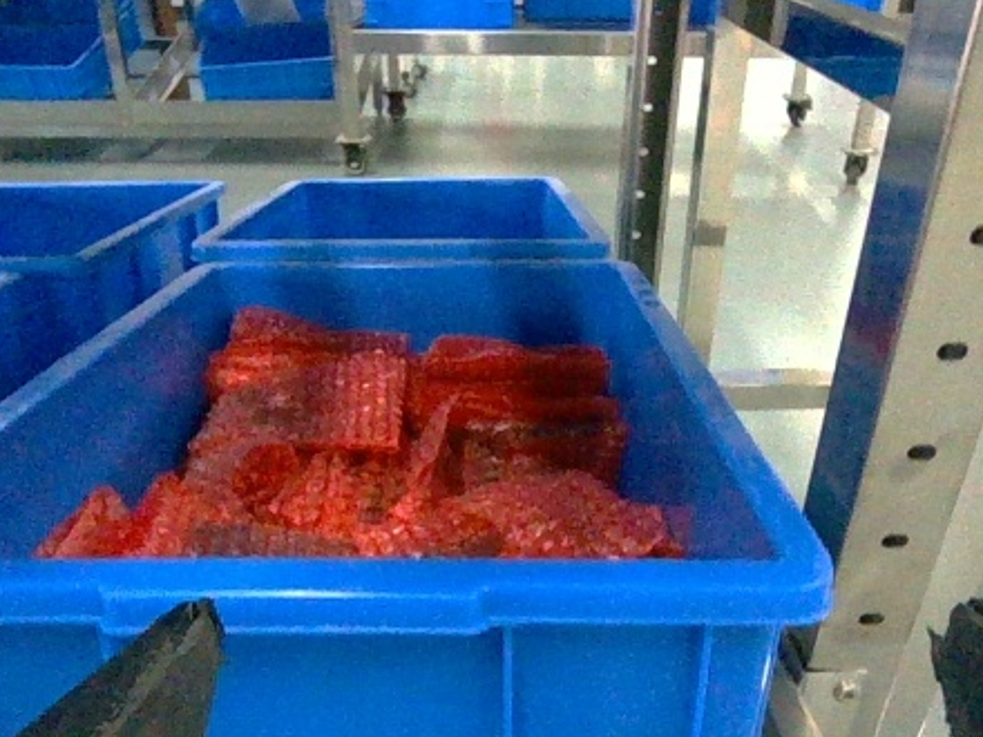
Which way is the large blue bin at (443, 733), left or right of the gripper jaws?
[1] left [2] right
1

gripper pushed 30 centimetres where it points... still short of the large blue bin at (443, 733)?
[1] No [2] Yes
1

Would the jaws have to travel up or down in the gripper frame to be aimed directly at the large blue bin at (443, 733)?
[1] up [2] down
2

